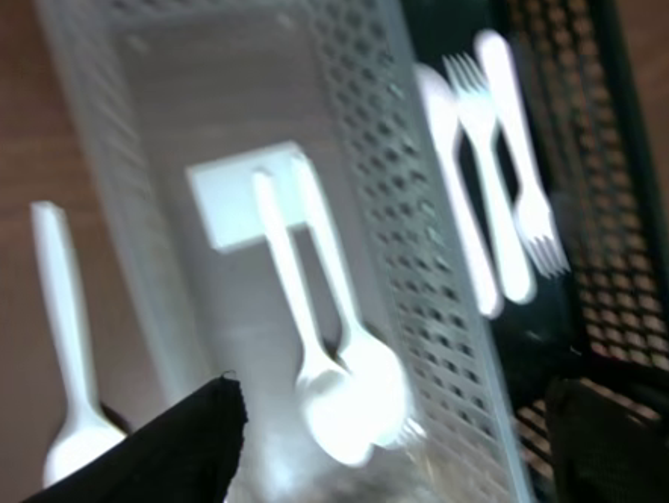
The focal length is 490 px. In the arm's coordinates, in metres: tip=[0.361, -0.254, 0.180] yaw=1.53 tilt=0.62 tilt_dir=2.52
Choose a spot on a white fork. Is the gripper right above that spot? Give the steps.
White fork: pixel (474, 103)
Going straight down, the gripper lands at: (262, 309)
Error right in the picture ~ 0.124 m
Error up in the picture ~ 0.124 m
Picture right, in the arm's axes = (cos(yaw), sin(yaw)) = (cos(1.53), sin(1.53)) = (0.041, 0.999)
Picture up, in the arm's axes = (-sin(yaw), cos(yaw)) = (-0.999, 0.041)
Move = error right * picture right + error up * picture up = 0.124 * (0.041, 0.999) + 0.124 * (-0.999, 0.041) = (-0.119, 0.129) m
Target = tip + move = (0.361, -0.254) + (-0.119, 0.129) = (0.242, -0.125) m
Length of the move = sqrt((-0.119)**2 + 0.129**2) = 0.176 m
Lined up (within 0.02 m)? 0.176 >= 0.02, so no
